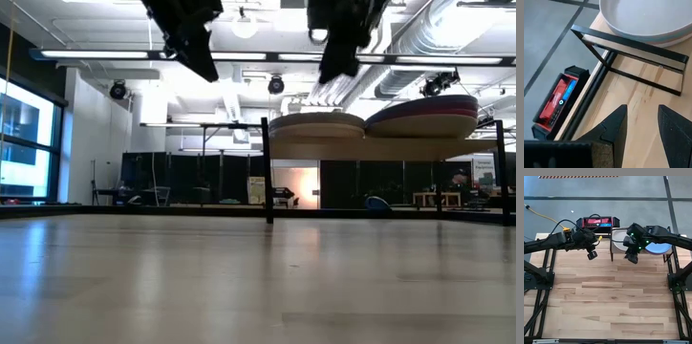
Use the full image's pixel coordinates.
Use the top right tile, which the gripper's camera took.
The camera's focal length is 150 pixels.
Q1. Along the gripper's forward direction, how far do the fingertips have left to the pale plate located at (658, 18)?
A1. Still 180 mm.

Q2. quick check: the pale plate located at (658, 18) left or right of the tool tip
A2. Looks like right.

